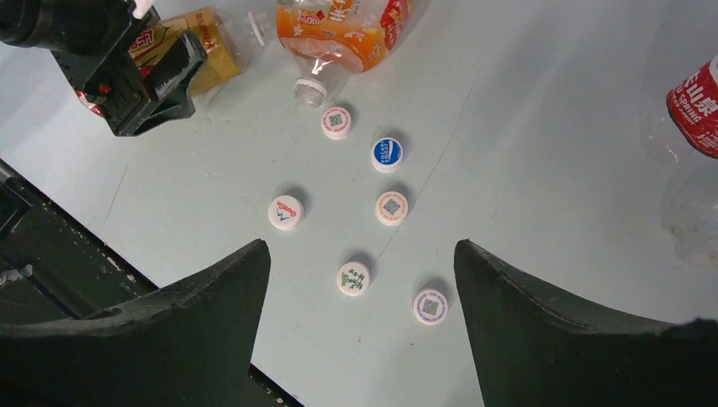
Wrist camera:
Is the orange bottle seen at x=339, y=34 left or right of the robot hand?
Left
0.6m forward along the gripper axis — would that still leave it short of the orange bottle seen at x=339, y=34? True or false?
False
